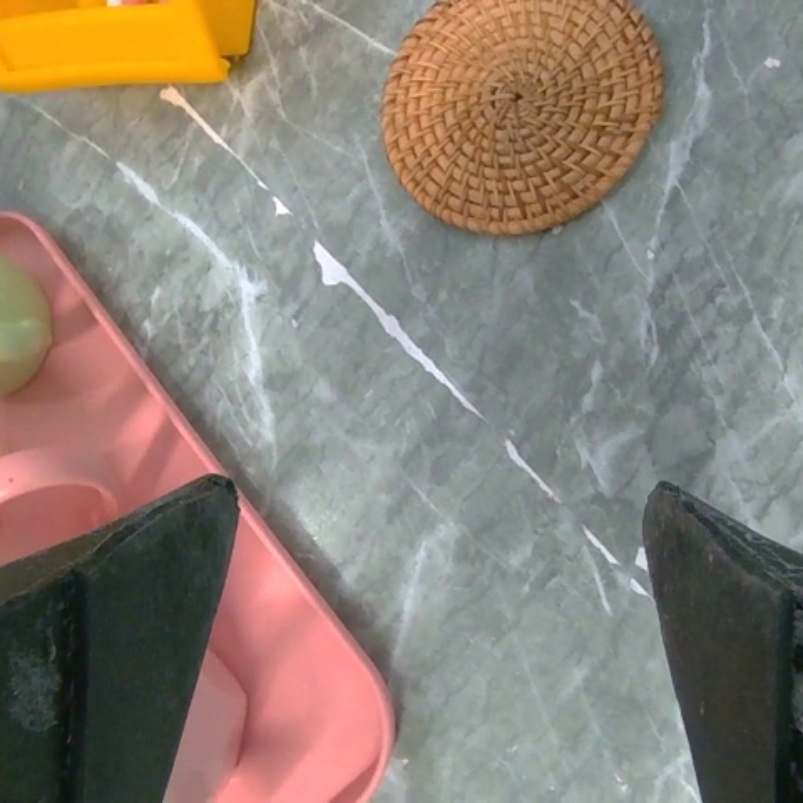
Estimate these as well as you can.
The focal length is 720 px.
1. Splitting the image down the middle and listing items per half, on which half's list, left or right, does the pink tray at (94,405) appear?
left
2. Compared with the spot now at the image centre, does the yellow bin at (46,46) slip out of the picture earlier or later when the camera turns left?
later
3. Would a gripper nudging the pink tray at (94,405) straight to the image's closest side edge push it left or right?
left
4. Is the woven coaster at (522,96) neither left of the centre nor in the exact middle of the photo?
yes
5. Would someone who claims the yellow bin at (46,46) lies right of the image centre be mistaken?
yes
